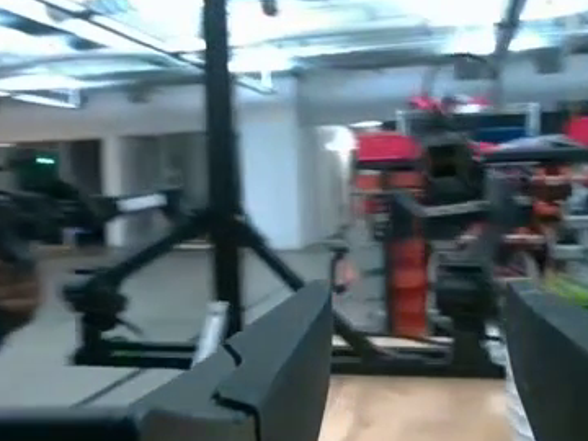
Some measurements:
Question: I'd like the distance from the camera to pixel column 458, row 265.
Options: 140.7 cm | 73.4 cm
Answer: 73.4 cm

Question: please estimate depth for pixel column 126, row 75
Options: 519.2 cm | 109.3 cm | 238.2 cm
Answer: 519.2 cm

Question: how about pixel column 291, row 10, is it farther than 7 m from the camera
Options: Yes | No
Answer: No

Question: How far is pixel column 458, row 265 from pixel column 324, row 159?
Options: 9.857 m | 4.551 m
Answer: 4.551 m

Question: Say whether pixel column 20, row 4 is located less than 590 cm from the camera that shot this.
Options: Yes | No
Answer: Yes

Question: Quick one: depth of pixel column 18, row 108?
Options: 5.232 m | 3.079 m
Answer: 5.232 m

